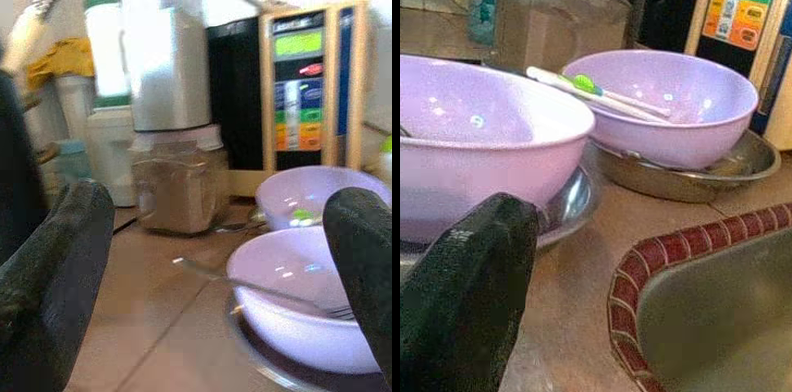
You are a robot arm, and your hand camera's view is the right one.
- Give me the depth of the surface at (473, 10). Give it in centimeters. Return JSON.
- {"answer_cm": 62.5}
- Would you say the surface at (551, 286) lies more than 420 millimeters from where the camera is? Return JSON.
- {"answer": false}
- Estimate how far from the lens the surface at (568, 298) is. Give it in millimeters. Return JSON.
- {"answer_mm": 203}
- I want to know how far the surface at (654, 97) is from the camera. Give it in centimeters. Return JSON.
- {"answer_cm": 36.2}
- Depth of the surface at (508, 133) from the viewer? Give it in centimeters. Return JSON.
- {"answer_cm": 25.7}
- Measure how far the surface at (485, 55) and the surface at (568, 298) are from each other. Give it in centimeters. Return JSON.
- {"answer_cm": 47.1}
